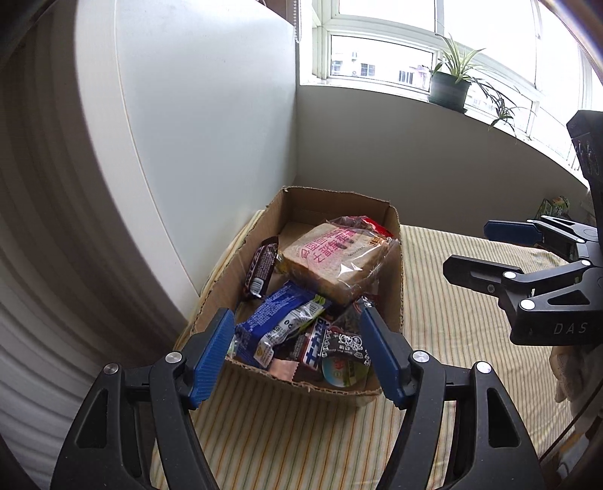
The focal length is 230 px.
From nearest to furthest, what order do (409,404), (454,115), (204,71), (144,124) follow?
(409,404) < (144,124) < (204,71) < (454,115)

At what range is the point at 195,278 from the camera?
245 mm

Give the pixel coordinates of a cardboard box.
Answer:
(394,260)

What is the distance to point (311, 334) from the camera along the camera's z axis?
0.20 m

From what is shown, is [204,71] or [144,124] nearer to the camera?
[144,124]

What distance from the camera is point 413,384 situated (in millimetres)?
63

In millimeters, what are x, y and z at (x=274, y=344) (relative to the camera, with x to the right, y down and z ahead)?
(-21, 84, 194)

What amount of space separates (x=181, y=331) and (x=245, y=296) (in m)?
0.08

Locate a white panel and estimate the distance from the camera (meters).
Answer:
(211, 124), 0.225 meters

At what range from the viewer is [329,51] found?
38.04 inches

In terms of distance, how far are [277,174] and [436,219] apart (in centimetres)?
63.6

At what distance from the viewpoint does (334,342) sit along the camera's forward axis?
0.19m

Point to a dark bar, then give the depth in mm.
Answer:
[262,271], 243 mm

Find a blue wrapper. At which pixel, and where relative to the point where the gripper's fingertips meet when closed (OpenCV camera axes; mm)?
[275, 313], offset (-20, 26, 85)

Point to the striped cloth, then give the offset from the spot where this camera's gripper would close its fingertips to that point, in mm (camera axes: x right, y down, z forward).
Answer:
(452, 320), offset (195, 54, 103)

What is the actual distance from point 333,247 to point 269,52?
0.40 m

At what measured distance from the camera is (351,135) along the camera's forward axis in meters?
0.65

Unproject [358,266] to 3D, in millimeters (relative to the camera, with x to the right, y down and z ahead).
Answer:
(58, 16, 216)

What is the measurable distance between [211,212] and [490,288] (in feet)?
0.92

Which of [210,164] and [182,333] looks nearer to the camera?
[182,333]

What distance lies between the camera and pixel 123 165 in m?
0.12

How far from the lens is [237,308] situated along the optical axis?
0.25 metres

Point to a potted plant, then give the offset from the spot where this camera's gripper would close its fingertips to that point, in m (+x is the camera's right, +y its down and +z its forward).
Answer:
(450, 87), offset (0.469, -0.532, 0.326)
